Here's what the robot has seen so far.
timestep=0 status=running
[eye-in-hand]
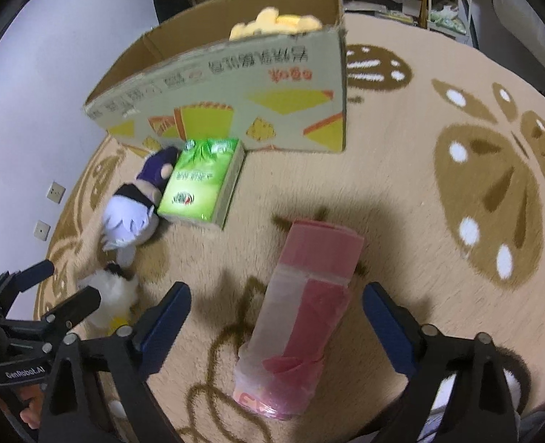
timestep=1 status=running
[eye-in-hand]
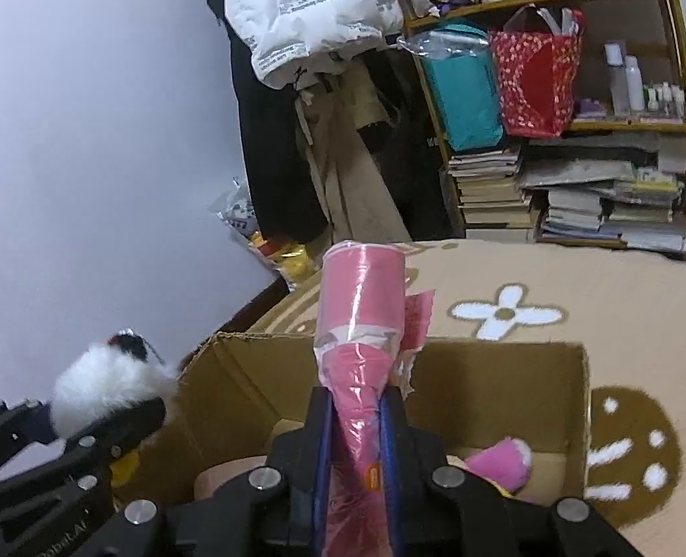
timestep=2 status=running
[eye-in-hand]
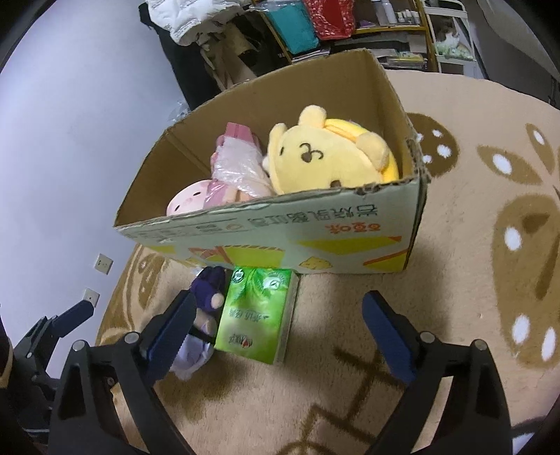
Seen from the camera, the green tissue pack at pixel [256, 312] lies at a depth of 151 mm.
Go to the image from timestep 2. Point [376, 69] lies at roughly 104 mm from the camera.
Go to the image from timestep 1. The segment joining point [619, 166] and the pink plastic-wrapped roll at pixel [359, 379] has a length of 1048 mm.
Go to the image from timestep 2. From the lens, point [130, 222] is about 187 mm away.
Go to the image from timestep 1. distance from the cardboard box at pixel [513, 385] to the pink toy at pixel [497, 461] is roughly 43 mm
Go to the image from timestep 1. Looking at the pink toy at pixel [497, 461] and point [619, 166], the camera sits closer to the pink toy at pixel [497, 461].
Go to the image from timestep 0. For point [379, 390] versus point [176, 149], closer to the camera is point [379, 390].
